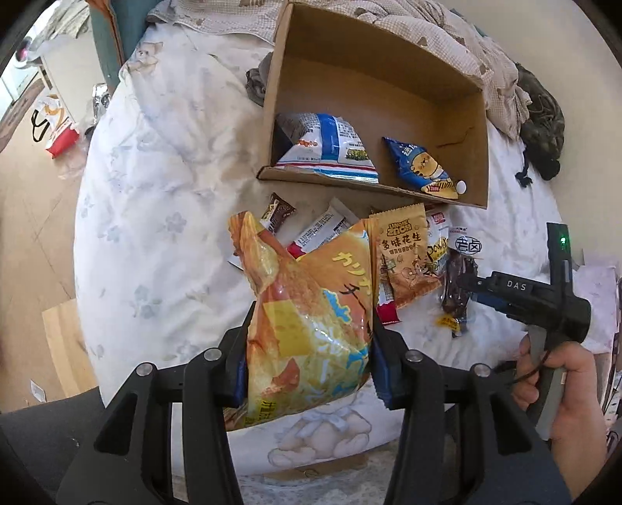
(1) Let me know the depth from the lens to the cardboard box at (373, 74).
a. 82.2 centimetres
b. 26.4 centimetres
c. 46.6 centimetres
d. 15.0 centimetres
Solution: b
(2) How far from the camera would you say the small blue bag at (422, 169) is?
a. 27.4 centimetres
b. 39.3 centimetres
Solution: a
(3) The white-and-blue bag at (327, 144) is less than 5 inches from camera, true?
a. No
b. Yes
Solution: a
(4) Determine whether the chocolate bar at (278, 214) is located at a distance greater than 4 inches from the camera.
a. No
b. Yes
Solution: b
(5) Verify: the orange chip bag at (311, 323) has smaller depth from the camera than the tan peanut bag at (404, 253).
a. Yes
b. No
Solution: a
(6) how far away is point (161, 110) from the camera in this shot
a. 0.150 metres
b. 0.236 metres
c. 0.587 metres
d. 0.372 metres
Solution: b
